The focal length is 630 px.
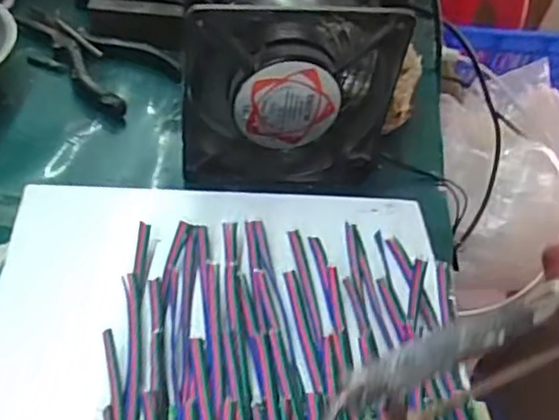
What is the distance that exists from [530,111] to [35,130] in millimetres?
565

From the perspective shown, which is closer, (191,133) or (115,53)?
(191,133)

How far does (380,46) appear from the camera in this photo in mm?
360

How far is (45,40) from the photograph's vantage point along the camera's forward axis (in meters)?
0.475

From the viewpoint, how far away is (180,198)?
348mm

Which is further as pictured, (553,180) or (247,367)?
(553,180)

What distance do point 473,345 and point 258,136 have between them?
217mm

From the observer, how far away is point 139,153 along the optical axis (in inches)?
16.59

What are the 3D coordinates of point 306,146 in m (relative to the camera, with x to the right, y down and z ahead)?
(0.016, -0.040, 0.406)

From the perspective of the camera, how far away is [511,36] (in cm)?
135.4

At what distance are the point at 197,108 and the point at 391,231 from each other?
0.145 meters

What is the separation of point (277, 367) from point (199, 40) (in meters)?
0.176

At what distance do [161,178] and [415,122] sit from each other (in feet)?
0.630

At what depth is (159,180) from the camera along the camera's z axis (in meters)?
0.408

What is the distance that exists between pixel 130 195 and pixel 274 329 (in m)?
0.117

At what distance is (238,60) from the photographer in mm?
350

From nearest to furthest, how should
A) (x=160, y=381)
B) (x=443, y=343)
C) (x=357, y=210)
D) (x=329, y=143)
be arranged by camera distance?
(x=443, y=343) < (x=160, y=381) < (x=357, y=210) < (x=329, y=143)

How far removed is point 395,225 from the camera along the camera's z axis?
358 millimetres

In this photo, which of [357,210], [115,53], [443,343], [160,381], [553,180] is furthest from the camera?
[553,180]

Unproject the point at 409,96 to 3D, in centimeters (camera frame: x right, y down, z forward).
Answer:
(8.8, -7.7, 45.8)

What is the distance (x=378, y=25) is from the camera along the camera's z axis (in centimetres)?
35.0

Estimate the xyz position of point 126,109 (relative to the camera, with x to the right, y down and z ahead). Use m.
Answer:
(-0.107, -0.070, 0.439)

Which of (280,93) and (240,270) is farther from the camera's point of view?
(280,93)
